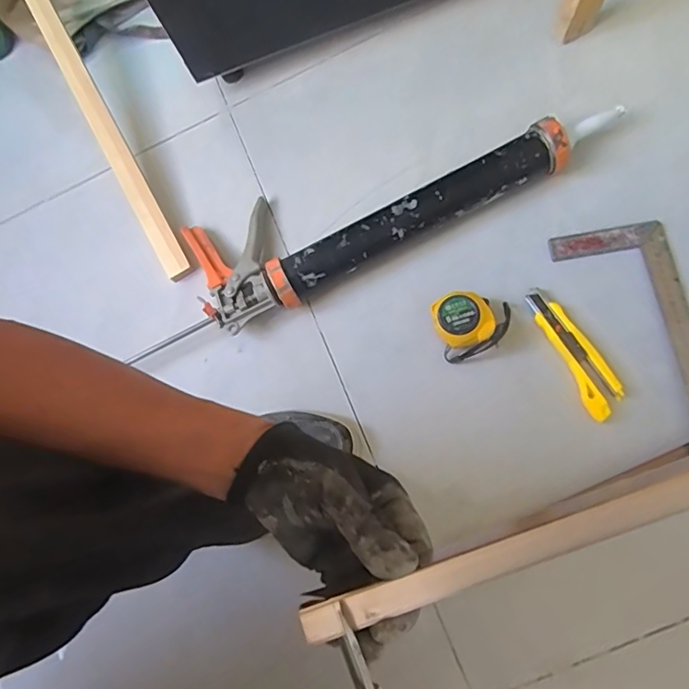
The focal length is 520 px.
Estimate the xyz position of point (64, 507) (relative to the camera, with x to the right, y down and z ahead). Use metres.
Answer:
(-0.140, 0.082, 0.261)

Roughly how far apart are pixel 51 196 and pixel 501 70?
687mm

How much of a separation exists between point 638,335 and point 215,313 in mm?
481

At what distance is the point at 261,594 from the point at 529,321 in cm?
43.3

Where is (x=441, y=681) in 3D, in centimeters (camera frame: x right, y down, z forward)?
(9.7, 33.5, 51.7)

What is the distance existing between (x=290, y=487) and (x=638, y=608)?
0.405 m

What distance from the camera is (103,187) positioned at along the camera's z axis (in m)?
0.784

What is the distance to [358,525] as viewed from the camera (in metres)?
0.287

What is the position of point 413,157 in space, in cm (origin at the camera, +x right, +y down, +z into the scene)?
(9.1, -24.4, 68.0)

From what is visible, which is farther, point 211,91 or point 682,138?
point 211,91

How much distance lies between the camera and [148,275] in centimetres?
72.2

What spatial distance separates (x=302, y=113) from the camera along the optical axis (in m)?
0.751

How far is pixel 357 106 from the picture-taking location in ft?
2.360

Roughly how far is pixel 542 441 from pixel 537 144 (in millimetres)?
333

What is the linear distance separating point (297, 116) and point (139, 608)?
67.0 centimetres

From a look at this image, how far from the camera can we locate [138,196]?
726 mm

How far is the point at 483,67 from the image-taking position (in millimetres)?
695

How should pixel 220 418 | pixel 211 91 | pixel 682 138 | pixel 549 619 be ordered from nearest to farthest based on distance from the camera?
pixel 220 418 → pixel 549 619 → pixel 682 138 → pixel 211 91

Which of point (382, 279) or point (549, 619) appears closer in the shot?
point (549, 619)

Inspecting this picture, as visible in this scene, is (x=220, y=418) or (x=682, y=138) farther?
(x=682, y=138)

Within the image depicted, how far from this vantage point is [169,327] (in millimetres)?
657

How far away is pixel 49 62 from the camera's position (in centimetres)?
94.0

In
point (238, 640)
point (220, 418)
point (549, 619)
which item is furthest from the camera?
point (238, 640)
